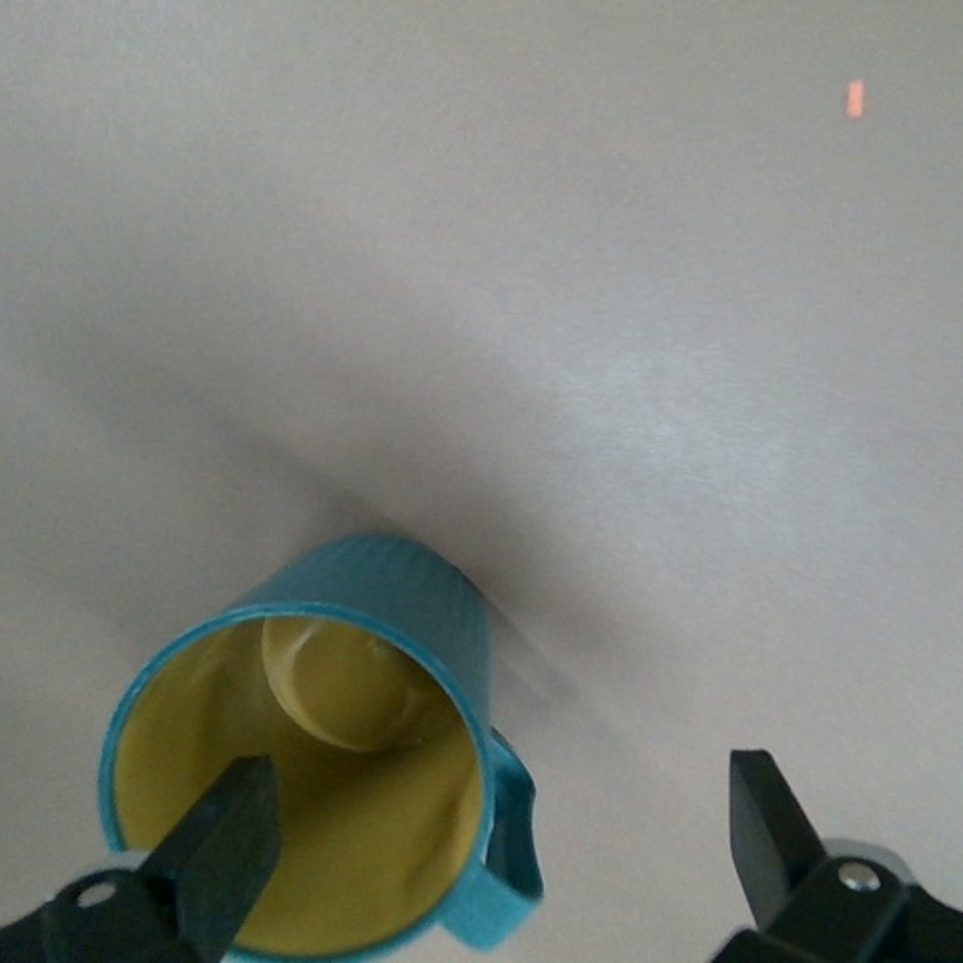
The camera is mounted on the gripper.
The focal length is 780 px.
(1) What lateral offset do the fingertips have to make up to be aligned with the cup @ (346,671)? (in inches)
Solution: 2.1 in to the left.
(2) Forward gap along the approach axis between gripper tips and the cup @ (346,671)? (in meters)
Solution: About 0.080 m.
